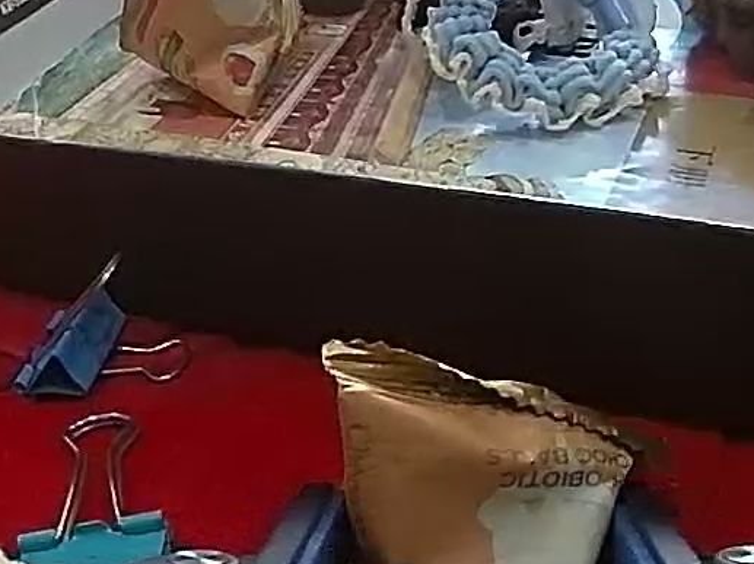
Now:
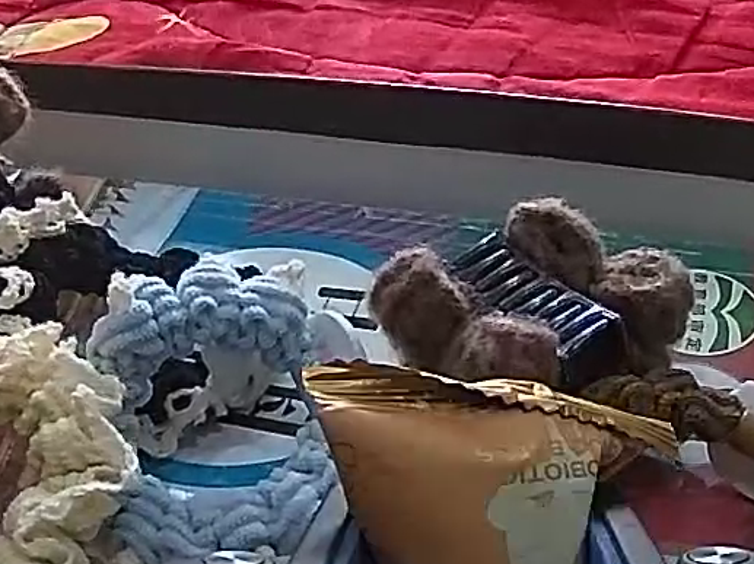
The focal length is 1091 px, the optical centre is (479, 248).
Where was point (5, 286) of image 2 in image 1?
out of view
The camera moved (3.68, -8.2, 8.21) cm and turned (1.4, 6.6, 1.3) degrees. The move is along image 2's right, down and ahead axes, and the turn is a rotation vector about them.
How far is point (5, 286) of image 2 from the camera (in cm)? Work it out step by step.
Same point in image 1: out of view, so can't triangulate
Depth ≈ 19.5 cm
